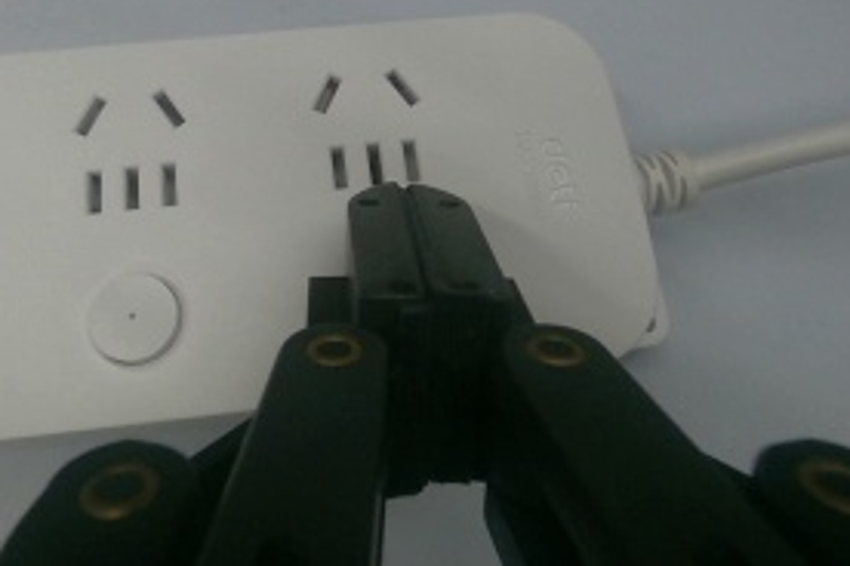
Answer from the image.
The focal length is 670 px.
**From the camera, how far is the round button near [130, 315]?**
Roughly 4.2 in from the viewpoint.

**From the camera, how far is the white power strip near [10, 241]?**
Roughly 4.4 in from the viewpoint.

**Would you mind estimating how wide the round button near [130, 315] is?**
The round button near [130, 315]: about 0.6 in.

